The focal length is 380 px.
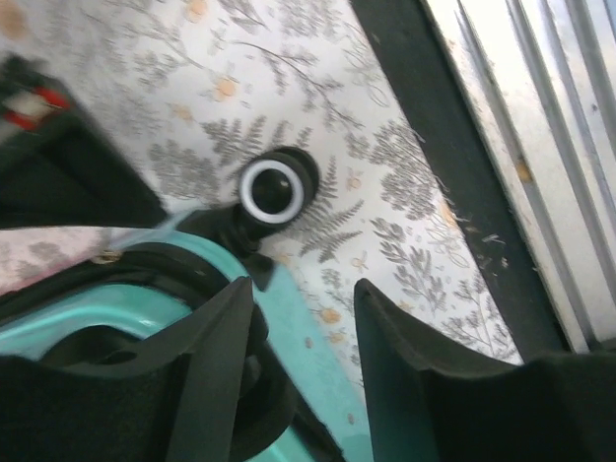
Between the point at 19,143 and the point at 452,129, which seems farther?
the point at 452,129

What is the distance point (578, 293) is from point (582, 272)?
0.067 ft

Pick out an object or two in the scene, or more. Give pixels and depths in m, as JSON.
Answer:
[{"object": "black wheel", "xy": [272, 188], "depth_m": 0.268}]

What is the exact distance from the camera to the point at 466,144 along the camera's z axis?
0.941 ft

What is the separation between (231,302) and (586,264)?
31.4cm

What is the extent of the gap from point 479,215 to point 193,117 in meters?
0.246

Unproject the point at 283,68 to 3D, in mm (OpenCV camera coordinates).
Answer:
(-18, -120, 284)

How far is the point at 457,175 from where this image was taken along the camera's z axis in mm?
297

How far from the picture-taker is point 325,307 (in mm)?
370

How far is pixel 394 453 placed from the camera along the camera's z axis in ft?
0.255

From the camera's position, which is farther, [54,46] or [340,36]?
[54,46]

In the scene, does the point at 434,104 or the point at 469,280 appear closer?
the point at 434,104

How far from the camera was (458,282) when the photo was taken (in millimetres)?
332

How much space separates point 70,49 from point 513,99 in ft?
1.118

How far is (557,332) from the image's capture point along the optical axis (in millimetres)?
348

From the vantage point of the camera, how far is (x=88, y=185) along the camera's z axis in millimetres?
188

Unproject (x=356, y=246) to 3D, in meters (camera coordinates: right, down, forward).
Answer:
(0.042, 0.014, 0.336)

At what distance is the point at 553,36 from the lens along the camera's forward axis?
0.799 ft
